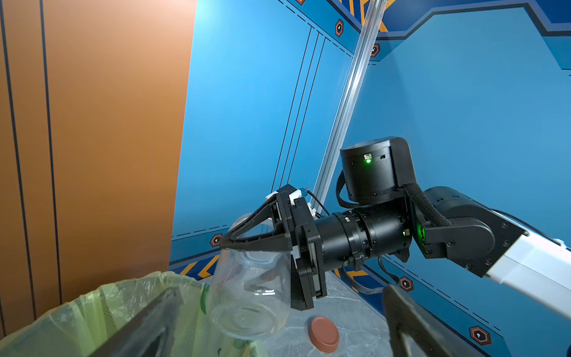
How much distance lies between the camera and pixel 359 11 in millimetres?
717

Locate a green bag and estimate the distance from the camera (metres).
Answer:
[102,313], 0.244 metres

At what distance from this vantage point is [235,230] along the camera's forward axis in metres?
0.228

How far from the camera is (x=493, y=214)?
7.55 inches

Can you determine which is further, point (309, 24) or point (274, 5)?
point (309, 24)

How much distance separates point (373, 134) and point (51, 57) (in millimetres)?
819

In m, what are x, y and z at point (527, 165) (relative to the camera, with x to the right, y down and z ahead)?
(0.587, -0.029, 0.517)

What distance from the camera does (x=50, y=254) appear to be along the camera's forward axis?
0.390 metres

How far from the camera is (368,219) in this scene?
0.239 m

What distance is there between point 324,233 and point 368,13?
2.689ft

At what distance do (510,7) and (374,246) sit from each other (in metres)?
0.727

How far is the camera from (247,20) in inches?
18.96

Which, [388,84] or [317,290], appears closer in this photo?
[317,290]

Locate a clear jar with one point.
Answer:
(249, 287)

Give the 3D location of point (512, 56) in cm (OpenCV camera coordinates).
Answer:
(56.5, -28.5, 53.0)

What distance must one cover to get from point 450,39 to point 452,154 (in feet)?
1.019

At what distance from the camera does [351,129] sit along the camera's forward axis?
0.839 m

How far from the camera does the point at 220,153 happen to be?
1.832ft

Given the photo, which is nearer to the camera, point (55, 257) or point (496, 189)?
point (55, 257)
